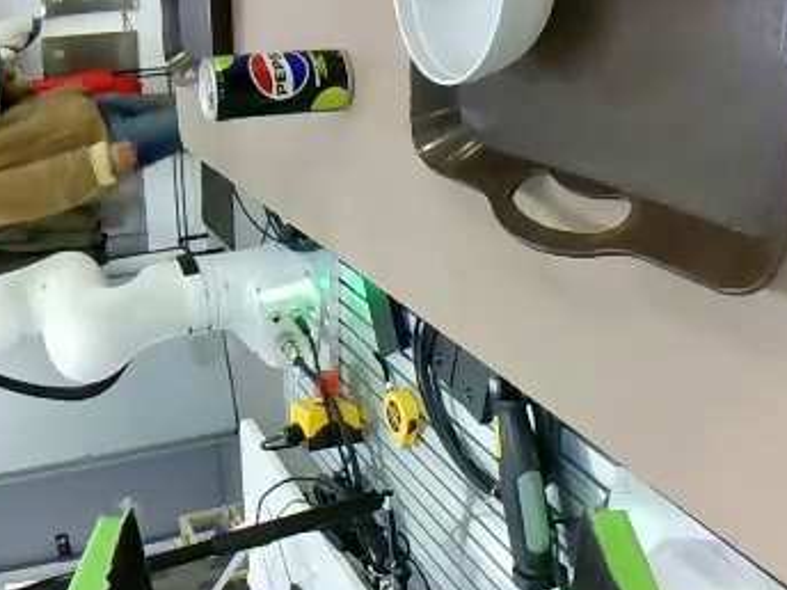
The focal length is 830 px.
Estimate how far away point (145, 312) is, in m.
1.097
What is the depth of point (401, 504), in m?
1.052
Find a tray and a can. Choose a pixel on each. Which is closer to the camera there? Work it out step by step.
Tray: at (655, 94), depth ~ 34.5 cm
Can: at (264, 83), depth ~ 61.8 cm
Comparison: 34.5 < 61.8
Closer: tray
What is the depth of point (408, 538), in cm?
104.6
